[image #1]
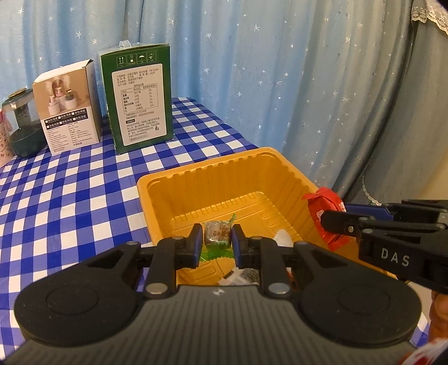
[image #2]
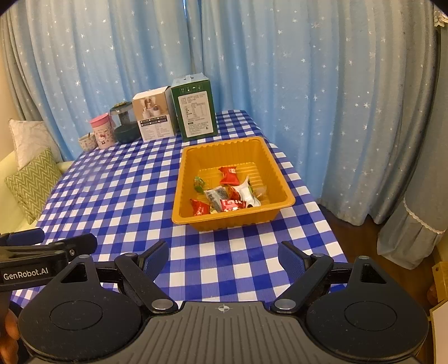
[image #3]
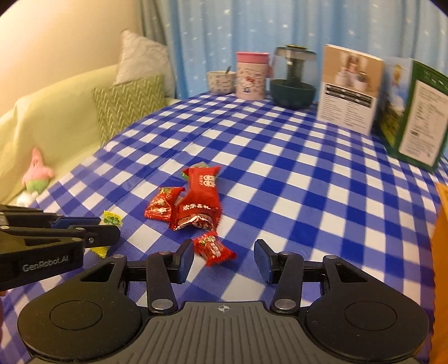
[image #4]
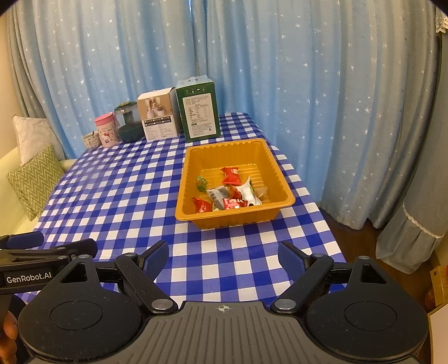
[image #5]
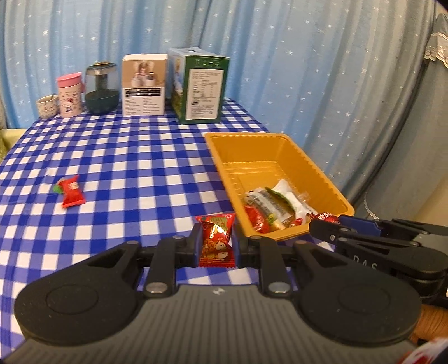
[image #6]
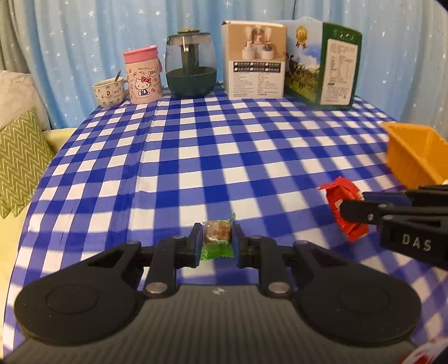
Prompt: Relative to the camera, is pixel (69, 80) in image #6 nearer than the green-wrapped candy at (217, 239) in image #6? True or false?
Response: False.

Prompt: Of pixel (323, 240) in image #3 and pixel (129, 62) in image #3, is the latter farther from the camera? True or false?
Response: True.

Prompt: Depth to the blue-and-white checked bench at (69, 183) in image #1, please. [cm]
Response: 31.1 centimeters or so.

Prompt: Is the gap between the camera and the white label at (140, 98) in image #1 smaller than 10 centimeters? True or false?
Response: False.

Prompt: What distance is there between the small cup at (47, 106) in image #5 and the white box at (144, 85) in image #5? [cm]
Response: Close to 36.1 centimeters.

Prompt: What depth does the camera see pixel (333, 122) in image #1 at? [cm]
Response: Roughly 83.9 centimeters from the viewpoint.

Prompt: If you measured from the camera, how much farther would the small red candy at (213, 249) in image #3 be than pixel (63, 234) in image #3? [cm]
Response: Looks like 6.4 centimeters.

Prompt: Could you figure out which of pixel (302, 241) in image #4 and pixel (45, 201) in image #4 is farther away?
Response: It would be pixel (45, 201) in image #4.

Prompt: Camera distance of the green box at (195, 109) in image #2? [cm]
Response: Estimated at 64.0 centimeters.

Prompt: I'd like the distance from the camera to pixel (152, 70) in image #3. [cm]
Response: I'd say 101.8 centimeters.

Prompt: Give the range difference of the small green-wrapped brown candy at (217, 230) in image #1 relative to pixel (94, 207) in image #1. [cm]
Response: That's about -13.9 centimeters.

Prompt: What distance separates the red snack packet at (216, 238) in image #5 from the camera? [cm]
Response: Looks like 14.1 centimeters.

